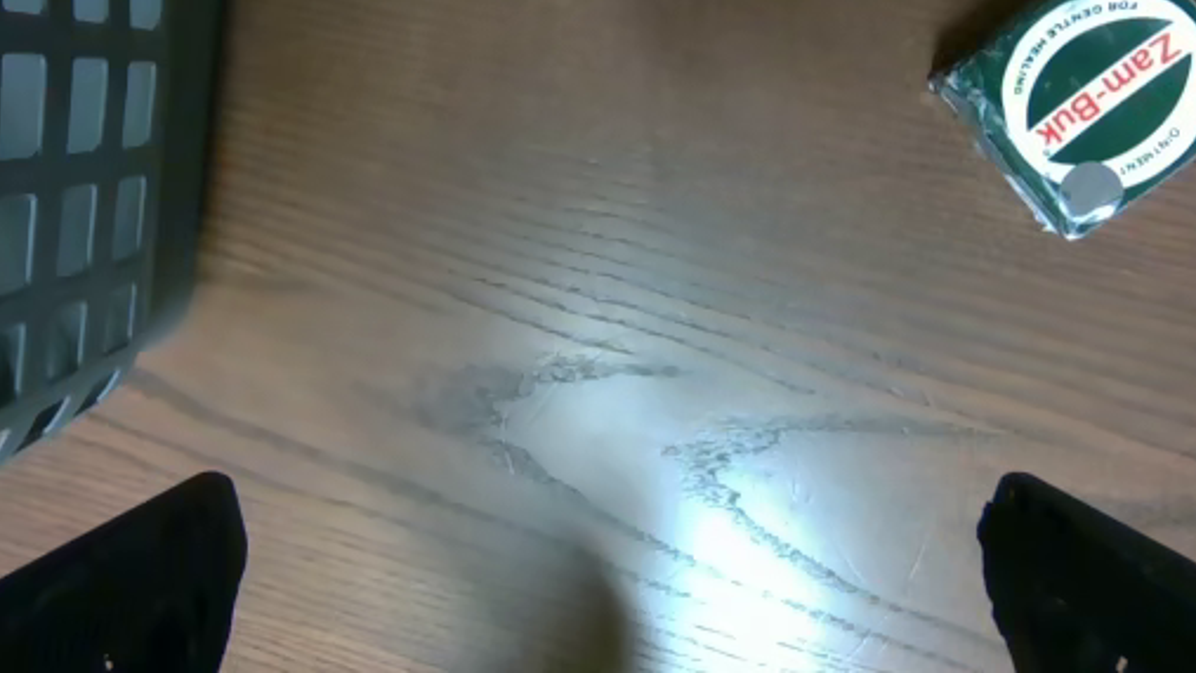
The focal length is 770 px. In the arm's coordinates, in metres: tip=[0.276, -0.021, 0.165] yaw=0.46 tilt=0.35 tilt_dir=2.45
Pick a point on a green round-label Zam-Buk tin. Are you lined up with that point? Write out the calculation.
Green round-label Zam-Buk tin: at (1109, 86)
Going straight down, the gripper lands at: (675, 274)
Gap right in the picture ≈ 0.124 m
Gap up in the picture ≈ 0.063 m
Picture right, in the arm's axes = (cos(yaw), sin(yaw)) = (cos(0.46), sin(0.46)) = (0.896, 0.444)
Picture up, in the arm's axes = (-sin(yaw), cos(yaw)) = (-0.444, 0.896)
Move = gap right × picture right + gap up × picture up = 0.124 × (0.896, 0.444) + 0.063 × (-0.444, 0.896) = (0.083, 0.112) m
Target = tip + move = (0.276, -0.021) + (0.083, 0.112) = (0.359, 0.091) m
Length of the move = √(0.083² + 0.112²) = 0.139 m
Lined up (within 0.02 m)? 0.139 ≥ 0.02, so no
